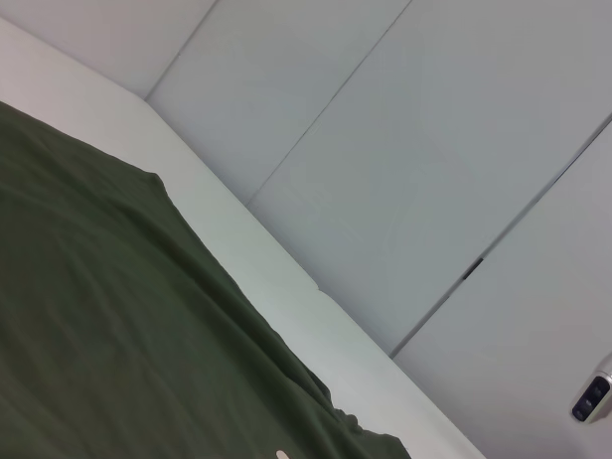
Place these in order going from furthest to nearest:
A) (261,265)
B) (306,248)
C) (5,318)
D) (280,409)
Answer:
(306,248)
(261,265)
(280,409)
(5,318)

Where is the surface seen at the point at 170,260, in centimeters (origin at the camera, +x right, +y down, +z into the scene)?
(-12.9, 3.0, 57.5)

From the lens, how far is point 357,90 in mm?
1016

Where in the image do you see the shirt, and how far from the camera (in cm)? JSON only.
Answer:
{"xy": [87, 341], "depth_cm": 37.8}

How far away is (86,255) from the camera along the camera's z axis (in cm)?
47.3

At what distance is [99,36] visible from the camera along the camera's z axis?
3.476 feet

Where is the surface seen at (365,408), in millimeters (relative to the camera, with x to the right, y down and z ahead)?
(62, 189, 638)

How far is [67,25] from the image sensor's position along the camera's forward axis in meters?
1.01

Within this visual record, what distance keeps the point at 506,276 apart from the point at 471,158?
0.18 m

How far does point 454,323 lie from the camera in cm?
88.0

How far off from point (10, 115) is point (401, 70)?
0.61m

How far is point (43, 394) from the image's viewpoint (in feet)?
1.02

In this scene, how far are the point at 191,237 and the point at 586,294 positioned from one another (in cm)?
52.2

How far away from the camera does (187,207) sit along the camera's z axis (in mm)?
803

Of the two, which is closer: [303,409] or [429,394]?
[303,409]

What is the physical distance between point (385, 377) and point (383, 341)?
130 millimetres

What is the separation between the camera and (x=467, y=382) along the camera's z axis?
85.8cm

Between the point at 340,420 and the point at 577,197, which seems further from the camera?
the point at 577,197
